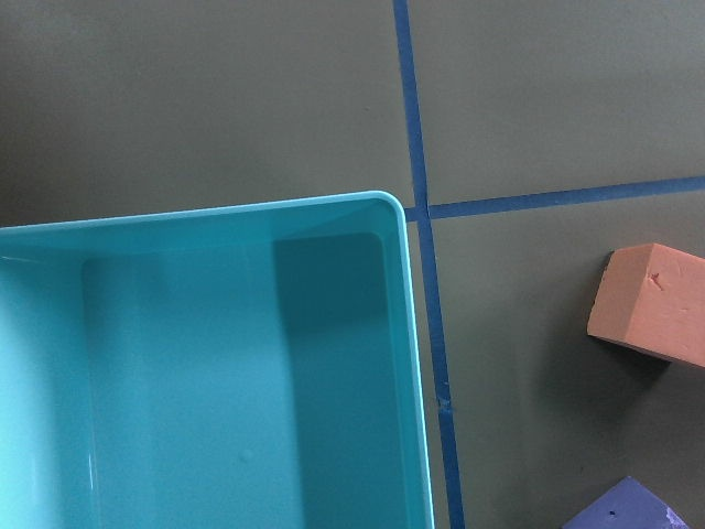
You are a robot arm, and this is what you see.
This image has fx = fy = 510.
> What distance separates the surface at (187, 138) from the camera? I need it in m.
0.37 m.
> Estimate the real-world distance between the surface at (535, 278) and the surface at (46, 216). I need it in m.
0.36 m.
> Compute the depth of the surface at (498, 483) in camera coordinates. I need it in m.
0.36 m.
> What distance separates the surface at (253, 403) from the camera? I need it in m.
0.37 m.
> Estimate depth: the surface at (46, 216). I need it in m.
0.38 m.
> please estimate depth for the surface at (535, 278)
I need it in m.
0.36 m.
